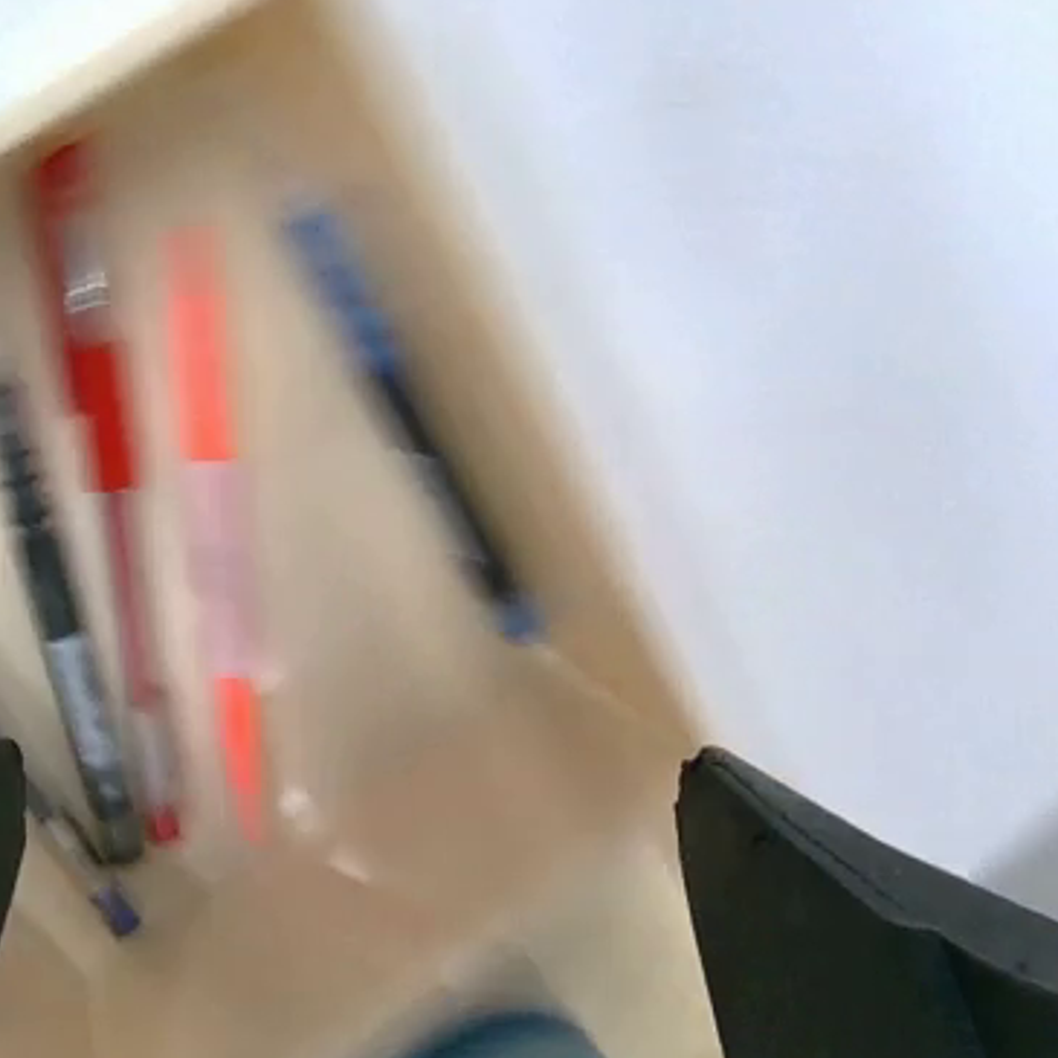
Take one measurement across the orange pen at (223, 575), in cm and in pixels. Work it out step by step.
Actual span ≈ 14.0 cm
Edge pixels: (185, 230), (253, 838)
Apparent span = √((253 − 185)² + (838 − 230)²) = 612 px
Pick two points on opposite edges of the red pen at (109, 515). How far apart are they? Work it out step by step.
Actual span ≈ 15.0 cm
Edge pixels: (54, 152), (160, 842)
Apparent span = √((160 − 54)² + (842 − 152)²) = 698 px
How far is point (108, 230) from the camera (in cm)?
22.3
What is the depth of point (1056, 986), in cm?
7.2
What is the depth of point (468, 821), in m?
0.256
